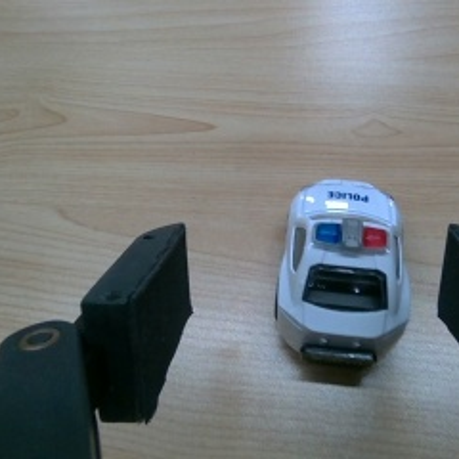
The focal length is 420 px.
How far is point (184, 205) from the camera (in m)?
0.171
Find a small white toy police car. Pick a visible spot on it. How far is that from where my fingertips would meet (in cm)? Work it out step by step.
Where the fingertips would meet: at (311, 253), depth ≈ 11.2 cm
Small white toy police car: at (343, 310), depth ≈ 11.9 cm
Ahead = object depth - fingertip depth = 11.9 - 11.2 = 0.7 cm
Right of the fingertips ≈ 1.0 cm
Down from the fingertips ≈ 1.7 cm
Straight-line distance = √(ahead² + right² + down²) = √(0.7² + 1.0² + 1.7²) = 2.1 cm
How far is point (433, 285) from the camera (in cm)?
15.1
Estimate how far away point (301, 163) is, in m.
0.180
